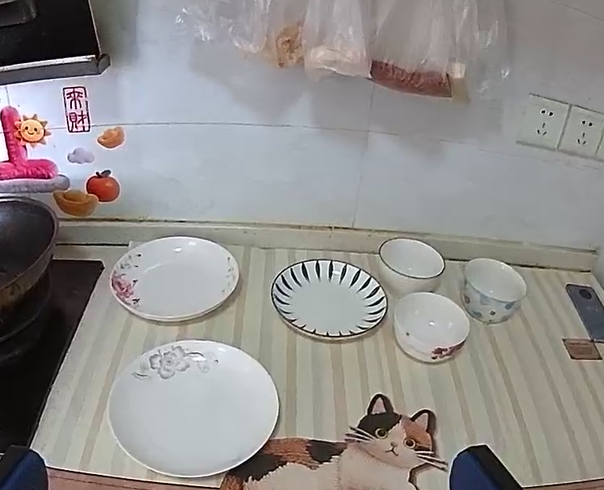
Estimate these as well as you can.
- The surface at (x=515, y=366) further away than the phone located at (x=594, y=312)? True or false?
= False
- i need the depth for the striped counter mat located at (x=522, y=401)
Use mm. A rough figure will do. Number only.
= 660
- Which of the dark-rimmed white bowl located at (x=412, y=264) and the red-flowered bowl located at (x=431, y=325) is at the front, depth-wise?
= red-flowered bowl
- The grey flower located at (x=193, y=407) and the blue-striped plate located at (x=330, y=297): which of them is farther from the lens?
= blue-striped plate
- Of the small brown card located at (x=583, y=351) and the surface at (x=281, y=395), is the latter farther from the camera? True or false?
= False
- Compute the depth of the blue-dotted bowl located at (x=494, y=290) in camera coordinates. Use mm. A rough figure will do. Number only.
= 826
- Say the depth of the surface at (x=98, y=303). Use mm. A rough figure will do. Number only.
= 746
- Compute the depth of the surface at (x=514, y=321) in camera coordinates. Use mm. A rough figure will do. Number only.
= 808
